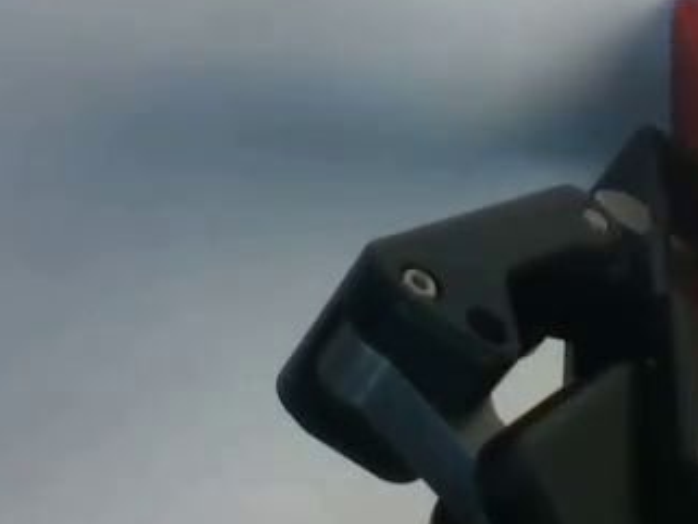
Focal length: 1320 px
[request] Of the spot at pixel column 251, row 438 and the spot at pixel column 586, row 88, which has the smaller depth? Reply in plain English.
[reply] That's the spot at pixel column 586, row 88.
[request] Determine the distance from the spot at pixel column 96, row 409 to the spot at pixel column 586, row 88. Give it in m. Reply in plain English.
[reply] approx 0.136 metres
[request] Kindly provide the distance between the spot at pixel column 266, row 255 and the spot at pixel column 251, row 438. Give it in m. Reply in plain English.
[reply] Around 0.064 metres, point to point.
[request] Work out how far the spot at pixel column 96, row 409 is from the camera's viewpoint. Give it in m. Reply in plain English.
[reply] 0.316 metres or so.
[request] In this photo, does the spot at pixel column 255, row 222 lie less than 0.63 metres from the point the shot was taken from? Answer yes or no.
[reply] Yes.
[request] Find the depth of the spot at pixel column 266, row 255. Give it in m. Reply in plain English.
[reply] It's about 0.290 metres away.
[request] How far does the camera sit from the spot at pixel column 579, row 329? Give it in m. Reply in plain English.
[reply] It's about 0.192 metres away.
